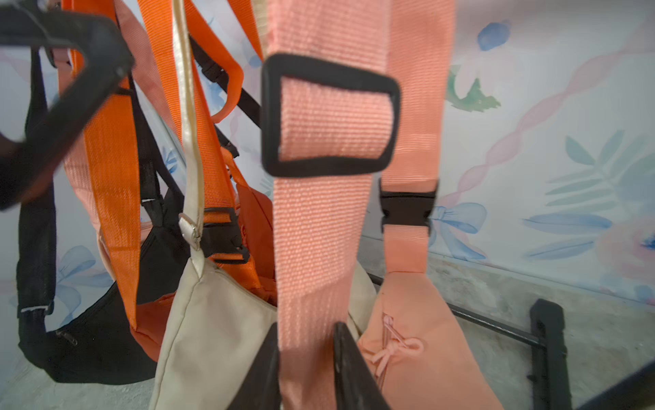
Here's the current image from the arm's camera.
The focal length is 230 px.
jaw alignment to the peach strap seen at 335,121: right by 6 mm / up by 79 mm
